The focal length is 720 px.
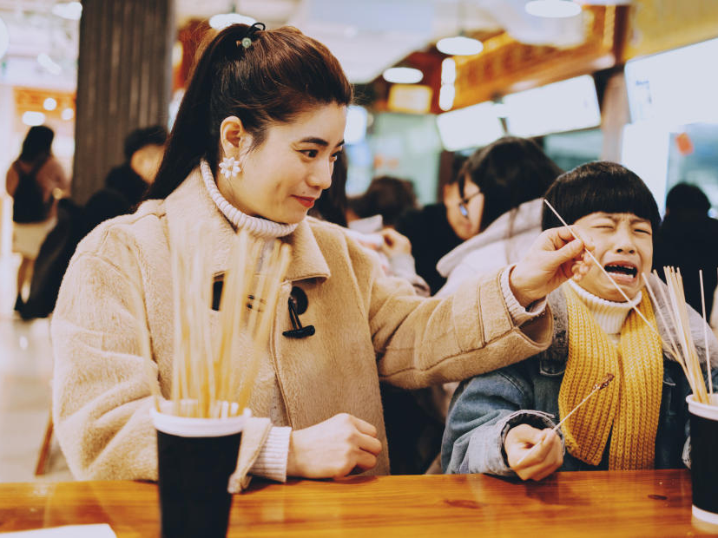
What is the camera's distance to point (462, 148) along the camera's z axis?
31.1 feet

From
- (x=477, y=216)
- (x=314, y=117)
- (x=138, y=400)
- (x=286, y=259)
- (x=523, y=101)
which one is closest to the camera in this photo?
(x=286, y=259)

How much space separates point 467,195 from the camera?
2722 millimetres

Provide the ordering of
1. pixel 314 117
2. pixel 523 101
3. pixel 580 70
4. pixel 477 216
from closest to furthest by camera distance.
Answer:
pixel 314 117 → pixel 477 216 → pixel 580 70 → pixel 523 101

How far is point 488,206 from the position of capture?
7.94ft

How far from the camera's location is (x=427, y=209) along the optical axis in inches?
141

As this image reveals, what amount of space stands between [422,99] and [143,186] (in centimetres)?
714

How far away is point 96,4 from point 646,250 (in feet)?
12.5

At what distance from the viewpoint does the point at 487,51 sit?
8.35 m

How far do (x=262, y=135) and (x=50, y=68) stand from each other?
951cm

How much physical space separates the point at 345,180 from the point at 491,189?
0.53 metres

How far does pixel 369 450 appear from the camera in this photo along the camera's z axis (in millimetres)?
1093

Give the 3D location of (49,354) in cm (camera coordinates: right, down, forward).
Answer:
(-229, 63, 535)

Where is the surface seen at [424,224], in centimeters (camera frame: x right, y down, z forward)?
(33, -22, 354)

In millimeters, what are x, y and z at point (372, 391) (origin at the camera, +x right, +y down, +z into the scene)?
(26, 245, 1433)

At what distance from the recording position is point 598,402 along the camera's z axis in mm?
1343

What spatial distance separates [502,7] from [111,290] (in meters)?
5.94

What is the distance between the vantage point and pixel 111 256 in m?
1.19

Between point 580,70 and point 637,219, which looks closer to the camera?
point 637,219

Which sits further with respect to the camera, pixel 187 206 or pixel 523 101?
pixel 523 101

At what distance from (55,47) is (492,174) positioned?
806cm

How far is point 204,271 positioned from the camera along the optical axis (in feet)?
2.62

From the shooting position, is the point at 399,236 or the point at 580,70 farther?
the point at 580,70
